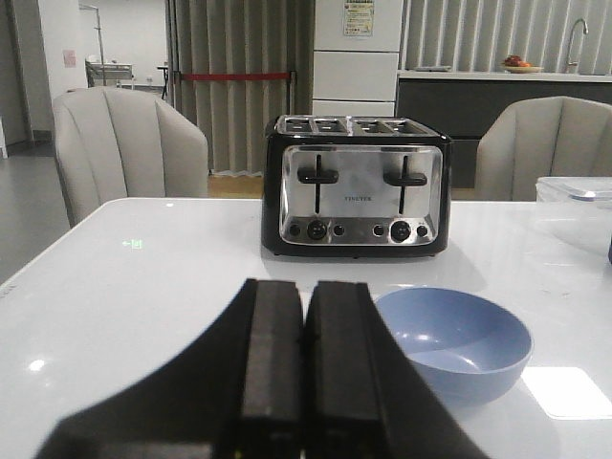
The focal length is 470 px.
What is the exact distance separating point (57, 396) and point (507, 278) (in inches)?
20.47

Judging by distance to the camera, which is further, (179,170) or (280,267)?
(179,170)

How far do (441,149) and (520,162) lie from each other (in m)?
1.276

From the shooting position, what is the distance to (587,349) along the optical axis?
1.521 feet

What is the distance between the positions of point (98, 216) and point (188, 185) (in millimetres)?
741

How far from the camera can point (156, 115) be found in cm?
152.2

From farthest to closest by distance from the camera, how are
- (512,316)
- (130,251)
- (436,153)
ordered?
1. (130,251)
2. (436,153)
3. (512,316)

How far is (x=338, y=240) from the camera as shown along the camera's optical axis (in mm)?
636

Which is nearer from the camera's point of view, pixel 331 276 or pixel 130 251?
pixel 331 276

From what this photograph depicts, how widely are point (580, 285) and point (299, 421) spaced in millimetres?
635

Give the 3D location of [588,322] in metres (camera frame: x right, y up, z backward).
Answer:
(0.306, -0.124, -0.513)

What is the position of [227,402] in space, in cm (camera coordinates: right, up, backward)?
(-1.2, -2.8, -6.8)

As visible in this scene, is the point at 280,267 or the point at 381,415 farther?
the point at 280,267

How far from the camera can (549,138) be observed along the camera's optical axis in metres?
1.719

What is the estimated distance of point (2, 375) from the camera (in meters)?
0.407

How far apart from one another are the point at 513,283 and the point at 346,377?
23.09 inches

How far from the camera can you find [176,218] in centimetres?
81.3

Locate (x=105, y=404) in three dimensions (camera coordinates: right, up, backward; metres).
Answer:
(-0.028, -0.027, -0.066)

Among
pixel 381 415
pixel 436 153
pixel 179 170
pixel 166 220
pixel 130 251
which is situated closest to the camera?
pixel 381 415

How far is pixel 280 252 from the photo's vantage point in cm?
64.8

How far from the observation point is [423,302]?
1.502 feet

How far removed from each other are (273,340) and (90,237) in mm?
712

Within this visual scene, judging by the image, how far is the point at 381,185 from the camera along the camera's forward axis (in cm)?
63.0
